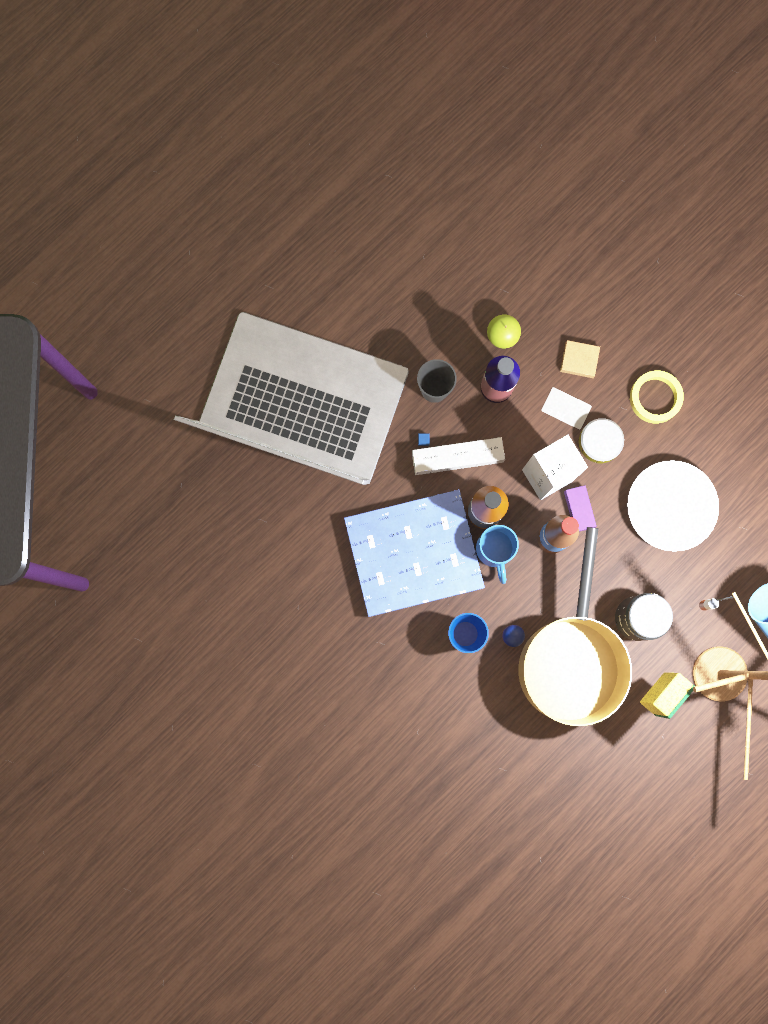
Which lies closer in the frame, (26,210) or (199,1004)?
(199,1004)

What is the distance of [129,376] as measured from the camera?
8.096 feet

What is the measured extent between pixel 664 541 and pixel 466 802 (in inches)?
24.86

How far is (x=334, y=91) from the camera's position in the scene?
2.540m

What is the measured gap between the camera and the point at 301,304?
248.7cm

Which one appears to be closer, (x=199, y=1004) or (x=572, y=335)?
(x=199, y=1004)

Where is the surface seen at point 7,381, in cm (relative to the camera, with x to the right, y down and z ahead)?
(-60.5, -21.0, 199.7)

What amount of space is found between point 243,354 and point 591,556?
2.584 feet

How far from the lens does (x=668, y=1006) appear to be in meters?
2.329

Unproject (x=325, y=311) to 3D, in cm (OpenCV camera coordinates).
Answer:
(-11.7, -40.1, 248.5)

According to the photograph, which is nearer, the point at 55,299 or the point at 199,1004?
the point at 199,1004

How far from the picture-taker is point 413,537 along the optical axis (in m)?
2.404

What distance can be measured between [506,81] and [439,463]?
0.811 metres

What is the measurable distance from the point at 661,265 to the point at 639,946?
1.326 metres

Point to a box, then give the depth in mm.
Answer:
[580, 359], 2454 mm

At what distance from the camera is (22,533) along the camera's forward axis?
1.968 meters

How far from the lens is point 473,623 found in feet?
7.862

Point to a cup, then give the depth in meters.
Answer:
(436, 380), 2.465 meters

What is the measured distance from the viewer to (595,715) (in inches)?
92.65
